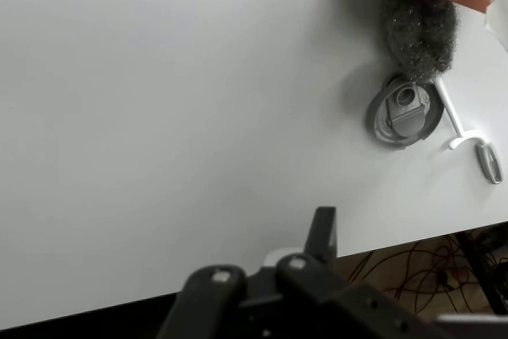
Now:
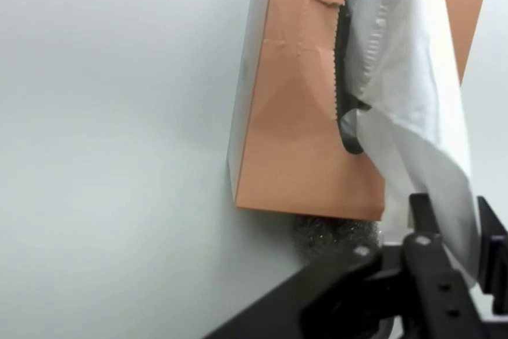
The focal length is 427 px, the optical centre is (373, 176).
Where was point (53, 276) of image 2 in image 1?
[176, 12]
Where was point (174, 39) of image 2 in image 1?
out of view
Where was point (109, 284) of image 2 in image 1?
[219, 31]
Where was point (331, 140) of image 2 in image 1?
out of view
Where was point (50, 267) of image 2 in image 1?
[174, 3]
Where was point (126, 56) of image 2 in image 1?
out of view
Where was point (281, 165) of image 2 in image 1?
out of view
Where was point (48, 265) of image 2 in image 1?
[173, 1]
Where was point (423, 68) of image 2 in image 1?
out of view
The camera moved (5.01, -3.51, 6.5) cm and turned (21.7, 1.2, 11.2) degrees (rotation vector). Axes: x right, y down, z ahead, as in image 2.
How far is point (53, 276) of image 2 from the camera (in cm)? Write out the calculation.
Same point in image 1: (176, 12)
Lens distortion: small
Corrected for the turn = (176, 12) rotated by (-21.7, -1.2, -11.2) degrees = (164, 219)
Parallax in x = 164 - 53 = 111 px
Pixels from centre = 164 - 373 = -209 px
Depth = (focal length * move right - pixels from centre * move ahead) / parallax = (427 * 5.01 - (-209) * 6.5) / 111 = (2139.27 - (-1358.5)) / 111 = 3497.77 / 111 = 31.5 cm
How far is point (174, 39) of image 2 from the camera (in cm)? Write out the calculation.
Same point in image 1: out of view, so can't triangulate
Depth by eye ≈ 30.1 cm
